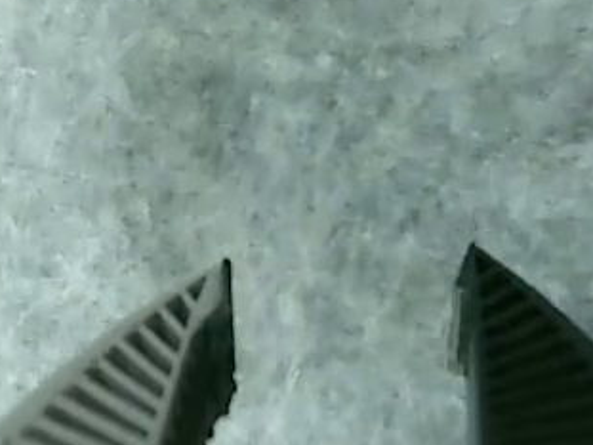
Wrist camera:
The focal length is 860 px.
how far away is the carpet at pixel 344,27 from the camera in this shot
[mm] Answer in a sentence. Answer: That's 177 millimetres.
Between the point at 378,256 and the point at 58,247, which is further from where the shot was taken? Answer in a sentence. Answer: The farther one is the point at 58,247.
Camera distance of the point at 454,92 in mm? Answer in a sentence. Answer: It's about 170 millimetres away.
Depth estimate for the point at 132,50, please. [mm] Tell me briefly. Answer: Approximately 195 millimetres.
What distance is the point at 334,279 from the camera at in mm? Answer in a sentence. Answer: It's about 182 millimetres away.
